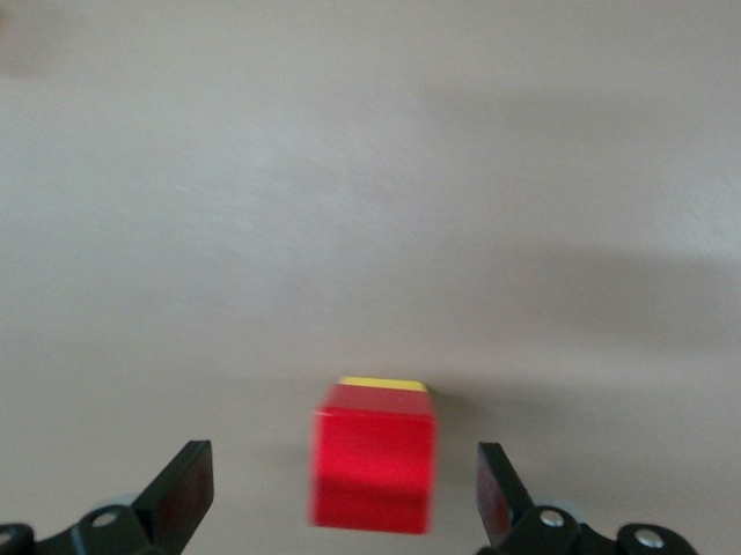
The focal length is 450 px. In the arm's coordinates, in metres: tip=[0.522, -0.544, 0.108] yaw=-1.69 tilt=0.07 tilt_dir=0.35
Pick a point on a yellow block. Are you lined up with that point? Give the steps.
Yellow block: pixel (366, 382)
Going straight down, the gripper lands at: (351, 427)
Offset right in the picture ≈ 0.003 m
Offset up in the picture ≈ 0.000 m
Picture right, in the arm's axes = (cos(yaw), sin(yaw)) = (cos(-1.69), sin(-1.69)) = (-0.119, -0.993)
Picture up, in the arm's axes = (-sin(yaw), cos(yaw)) = (0.993, -0.119)
Move = offset right · picture right + offset up · picture up = 0.003 · (-0.119, -0.993) + 0.000 · (0.993, -0.119) = (0.000, -0.003) m
Target = tip + move = (0.522, -0.544) + (0.000, -0.003) = (0.522, -0.547) m
Distance to move = √(0.000² + (-0.003)²) = 0.003 m
Lined up (within 0.02 m)? 0.003 < 0.02, so yes
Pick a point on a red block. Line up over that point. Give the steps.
Red block: pixel (374, 433)
Going straight down, the gripper lands at: (351, 427)
Offset right in the picture ≈ 0.009 m
Offset up in the picture ≈ -0.003 m
Picture right, in the arm's axes = (cos(yaw), sin(yaw)) = (cos(-1.69), sin(-1.69)) = (-0.119, -0.993)
Picture up, in the arm's axes = (-sin(yaw), cos(yaw)) = (0.993, -0.119)
Move = offset right · picture right + offset up · picture up = 0.009 · (-0.119, -0.993) + (-0.003) · (0.993, -0.119) = (-0.004, -0.009) m
Target = tip + move = (0.522, -0.544) + (-0.004, -0.009) = (0.518, -0.553) m
Distance to move = √((-0.004)² + (-0.009)²) = 0.010 m
Already lined up (within 0.02 m)? 0.010 < 0.02, so yes
